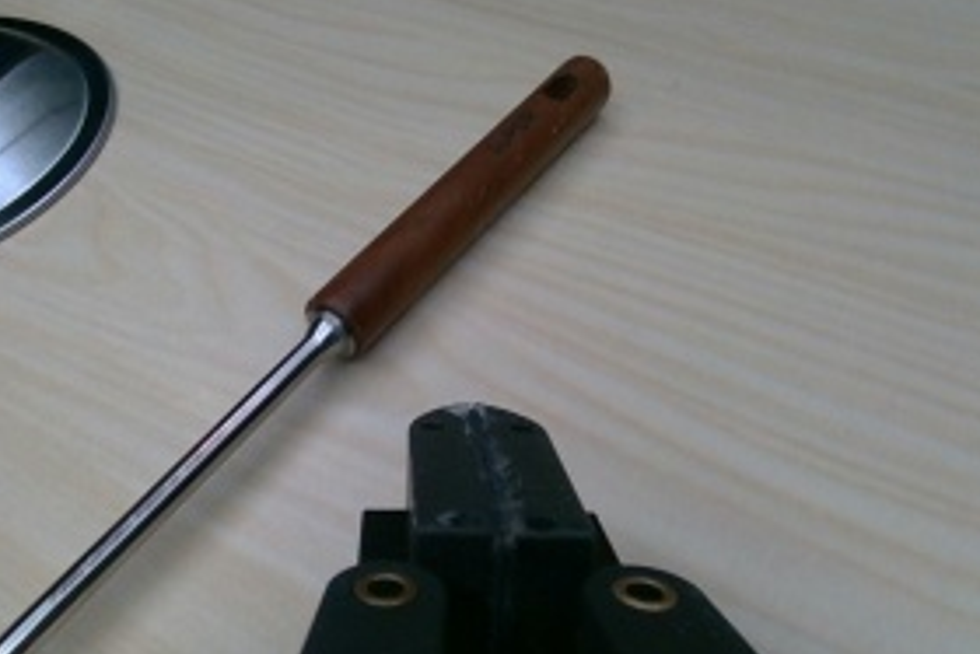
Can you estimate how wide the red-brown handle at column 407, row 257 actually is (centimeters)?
Somewhere near 1.7 cm.

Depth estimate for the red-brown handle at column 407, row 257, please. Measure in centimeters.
Roughly 18.2 cm.

